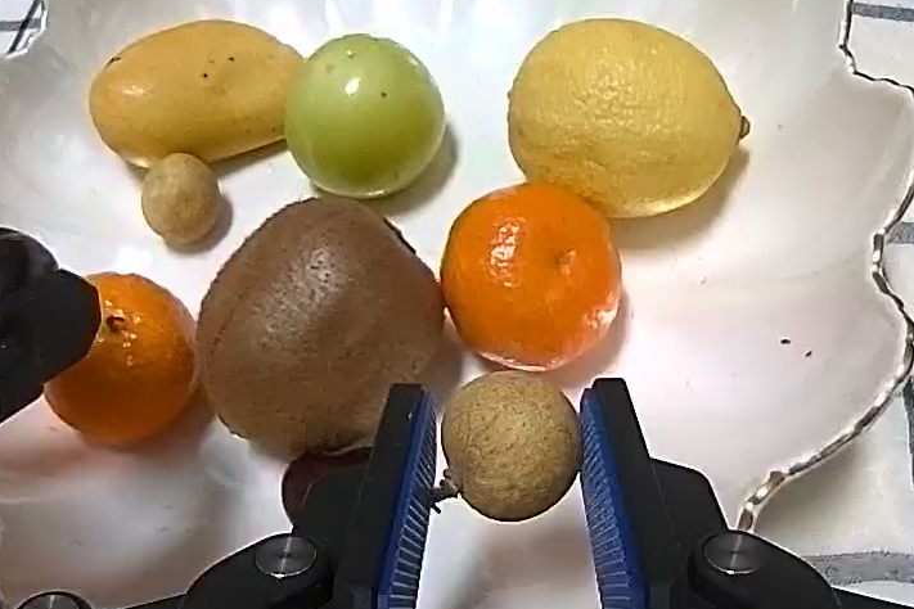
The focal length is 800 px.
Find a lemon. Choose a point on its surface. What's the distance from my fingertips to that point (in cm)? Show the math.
Where the fingertips would meet: at (511, 413), depth ≈ 12.9 cm
Lemon: at (618, 117), depth ≈ 19.6 cm
Ahead = object depth - fingertip depth = 19.6 - 12.9 = 6.7 cm
Right of the fingertips ≈ 2.7 cm
Down from the fingertips ≈ -5.6 cm
Straight-line distance = √(ahead² + right² + down²) = √(6.7² + 2.7² + (-5.6)²) = 9.1 cm
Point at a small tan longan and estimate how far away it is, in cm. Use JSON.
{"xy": [510, 445], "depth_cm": 11.0}
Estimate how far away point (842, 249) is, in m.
0.176
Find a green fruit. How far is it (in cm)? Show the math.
Pixel: (365, 113)
Opposite edges: (286, 101), (446, 134)
Apparent size = √((446 - 286)² + (134 - 101)²) = 163 px
Actual size ≈ 4.9 cm
Depth = focal length × actual size / apparent size = 800 × 4.9 / 163 = 24.0 cm
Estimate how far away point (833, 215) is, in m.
0.185
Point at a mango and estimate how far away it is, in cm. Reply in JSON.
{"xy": [192, 90], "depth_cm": 24.0}
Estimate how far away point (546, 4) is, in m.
0.280
